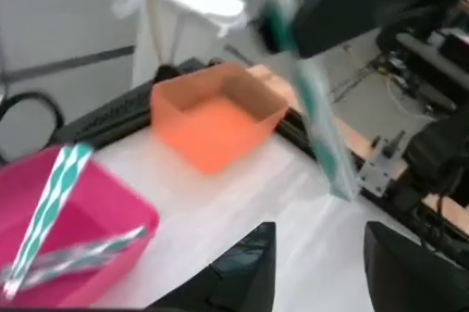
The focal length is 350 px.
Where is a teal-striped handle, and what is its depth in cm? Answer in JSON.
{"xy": [75, 154], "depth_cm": 31.7}
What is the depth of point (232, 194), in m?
0.473
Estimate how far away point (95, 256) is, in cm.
29.5
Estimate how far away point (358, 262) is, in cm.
48.3
